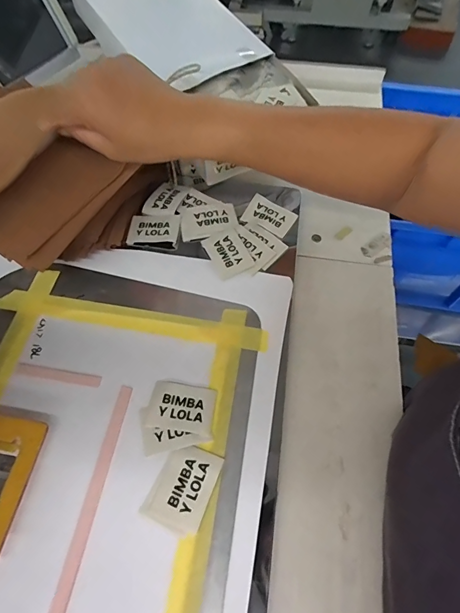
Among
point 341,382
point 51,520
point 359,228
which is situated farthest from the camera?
point 359,228

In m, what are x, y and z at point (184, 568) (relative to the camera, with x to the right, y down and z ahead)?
(-0.034, 0.195, 0.278)

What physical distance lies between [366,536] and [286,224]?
1.048 feet

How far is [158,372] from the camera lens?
353 millimetres

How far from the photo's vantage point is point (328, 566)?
0.296 m

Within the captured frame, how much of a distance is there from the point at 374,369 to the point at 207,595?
24.2 cm

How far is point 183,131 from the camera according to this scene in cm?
32.1

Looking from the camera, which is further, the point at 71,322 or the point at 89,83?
the point at 71,322

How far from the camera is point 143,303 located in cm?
39.3

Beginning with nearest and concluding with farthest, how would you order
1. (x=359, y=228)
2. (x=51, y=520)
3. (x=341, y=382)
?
1. (x=51, y=520)
2. (x=341, y=382)
3. (x=359, y=228)

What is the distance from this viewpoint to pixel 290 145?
12.79 inches

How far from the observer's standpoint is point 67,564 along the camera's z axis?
0.897ft

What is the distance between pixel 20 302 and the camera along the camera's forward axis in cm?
39.3

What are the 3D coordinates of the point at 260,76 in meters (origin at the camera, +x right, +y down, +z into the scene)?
(0.038, -0.288, 0.467)

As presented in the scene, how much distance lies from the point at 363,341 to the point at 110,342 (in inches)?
10.13

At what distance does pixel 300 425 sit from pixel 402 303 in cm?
44.2

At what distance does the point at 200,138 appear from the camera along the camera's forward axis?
0.324 m

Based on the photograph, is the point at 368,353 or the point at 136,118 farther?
the point at 368,353

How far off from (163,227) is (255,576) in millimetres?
348

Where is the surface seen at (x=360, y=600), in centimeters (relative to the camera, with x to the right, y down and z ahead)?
(10.0, 22.6, 28.7)

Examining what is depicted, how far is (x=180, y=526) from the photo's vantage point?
29.0 cm

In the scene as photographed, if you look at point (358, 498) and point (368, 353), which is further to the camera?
point (368, 353)

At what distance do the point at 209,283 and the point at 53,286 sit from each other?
0.168 m
